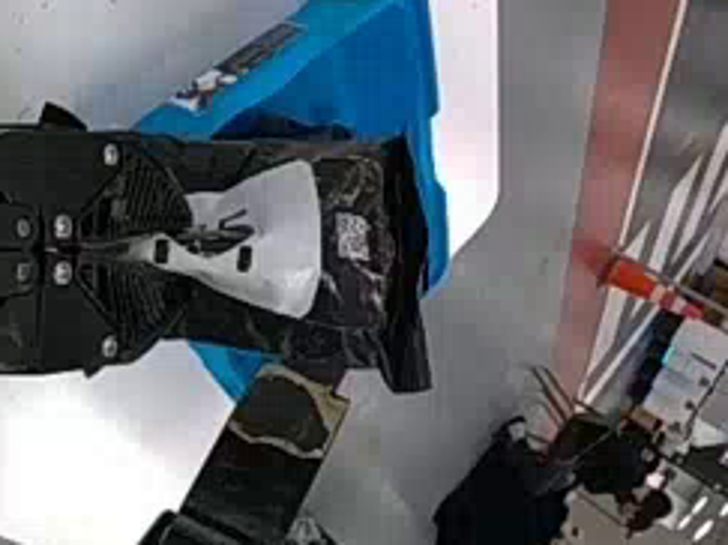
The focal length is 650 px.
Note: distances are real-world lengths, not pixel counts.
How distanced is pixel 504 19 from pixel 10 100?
2.009 metres

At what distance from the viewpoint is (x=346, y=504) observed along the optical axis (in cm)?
323.8

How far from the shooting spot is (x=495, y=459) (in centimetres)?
461.4

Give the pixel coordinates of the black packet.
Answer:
(366,303)

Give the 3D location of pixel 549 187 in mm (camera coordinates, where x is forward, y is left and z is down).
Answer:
(3145, -917, -423)

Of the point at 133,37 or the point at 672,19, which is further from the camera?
the point at 672,19

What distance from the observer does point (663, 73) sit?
350.7 centimetres

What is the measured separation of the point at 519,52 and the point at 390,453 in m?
2.082

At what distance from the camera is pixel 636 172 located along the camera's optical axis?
4.133 metres

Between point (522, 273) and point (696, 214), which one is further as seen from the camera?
point (696, 214)

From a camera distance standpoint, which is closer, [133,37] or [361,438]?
[133,37]

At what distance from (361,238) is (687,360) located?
801.4 cm

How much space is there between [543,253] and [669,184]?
210.2 cm

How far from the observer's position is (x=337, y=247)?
254 mm

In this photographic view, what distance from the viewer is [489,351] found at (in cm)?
378.5

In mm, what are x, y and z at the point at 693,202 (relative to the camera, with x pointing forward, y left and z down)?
(5830, -3053, -653)

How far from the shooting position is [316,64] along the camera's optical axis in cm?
46.5

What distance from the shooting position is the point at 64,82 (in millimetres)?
341
